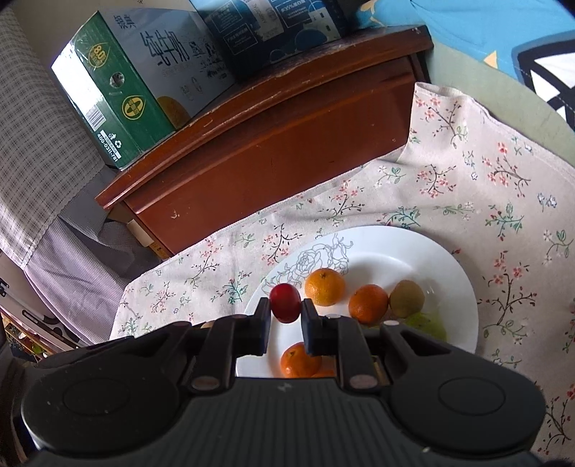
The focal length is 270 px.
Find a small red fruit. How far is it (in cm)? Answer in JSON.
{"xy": [285, 303], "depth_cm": 13.4}
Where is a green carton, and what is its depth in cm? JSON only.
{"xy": [119, 83], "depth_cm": 21.9}
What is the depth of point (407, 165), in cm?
29.2
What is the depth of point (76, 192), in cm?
45.7
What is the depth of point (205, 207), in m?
0.354
